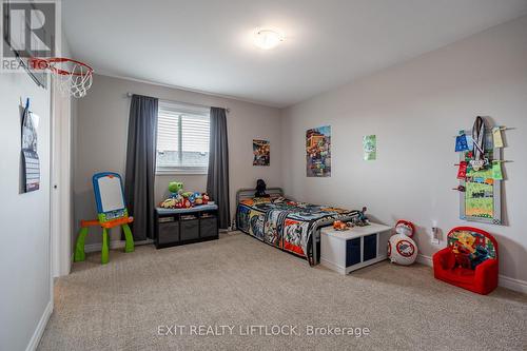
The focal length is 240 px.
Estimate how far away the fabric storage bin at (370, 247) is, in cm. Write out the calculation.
Edge pixels: (370, 234), (370, 260)
Actual size ≈ 31.9 cm
Size in the image = 260 - 234 = 26 px
Depth = focal length · actual size / size in the image = 240 · 31.9 / 26 = 294.5 cm
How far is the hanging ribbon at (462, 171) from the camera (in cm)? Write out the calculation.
Edge pixels: (463, 160), (461, 179)
Actual size ≈ 21.0 cm
Size in the image = √((463 - 461)² + (179 - 160)²) = 19 px
Depth = focal length · actual size / size in the image = 240 · 21.0 / 19 = 265.3 cm
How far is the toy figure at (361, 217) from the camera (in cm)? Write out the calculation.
Edge pixels: (363, 206), (363, 226)
Actual size ≈ 27.4 cm
Size in the image = 226 - 206 = 20 px
Depth = focal length · actual size / size in the image = 240 · 27.4 / 20 = 328.8 cm
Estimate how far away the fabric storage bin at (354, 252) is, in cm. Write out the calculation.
Edge pixels: (353, 238), (353, 265)
Actual size ≈ 31.8 cm
Size in the image = 265 - 238 = 27 px
Depth = focal length · actual size / size in the image = 240 · 31.8 / 27 = 282.7 cm
